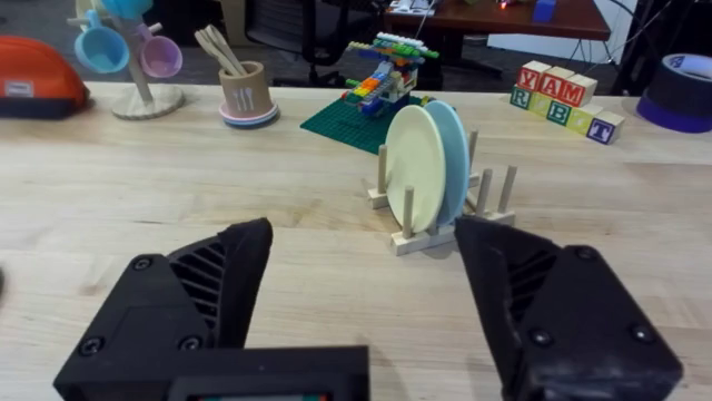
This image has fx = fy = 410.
Is pixel (366, 20) nearer the camera than the pale blue plate near (447, 156), or is it the reverse?
(A) pixel (366, 20)
(B) the pale blue plate near (447, 156)
-> (B) the pale blue plate near (447, 156)
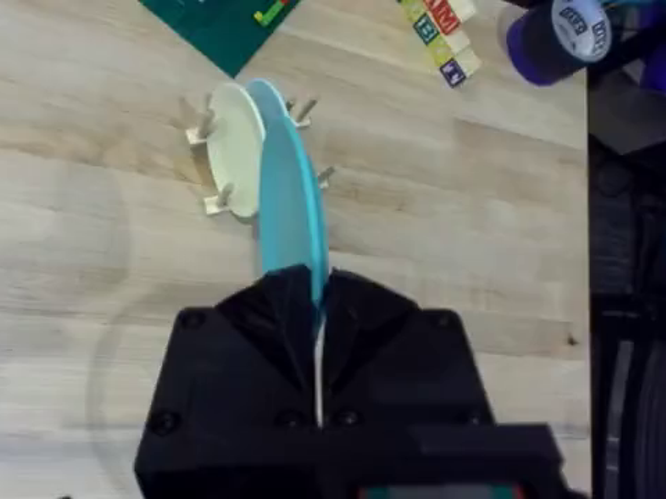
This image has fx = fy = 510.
Is pixel (104, 53) nearer the camera than pixel (479, 31), or is it the reverse?
(A) pixel (479, 31)
(B) pixel (104, 53)
-> (B) pixel (104, 53)
